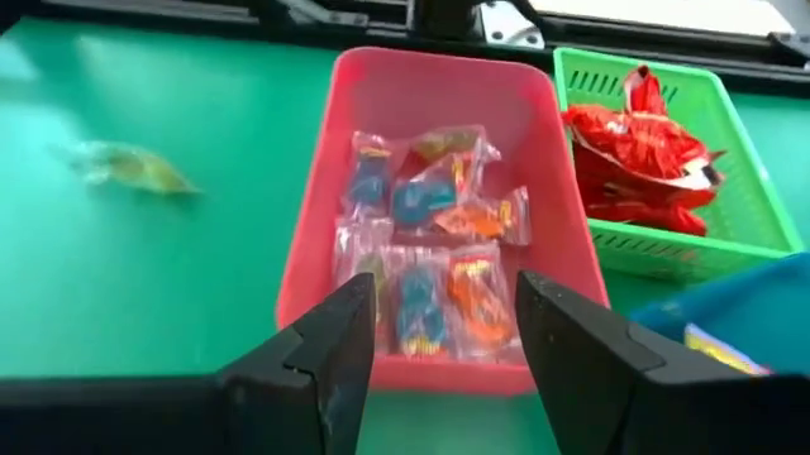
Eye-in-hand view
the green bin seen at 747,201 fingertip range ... 21.7 centimeters
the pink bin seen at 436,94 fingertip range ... 18.9 centimeters
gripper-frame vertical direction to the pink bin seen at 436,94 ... up
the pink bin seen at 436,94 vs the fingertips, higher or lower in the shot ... higher
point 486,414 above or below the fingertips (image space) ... below
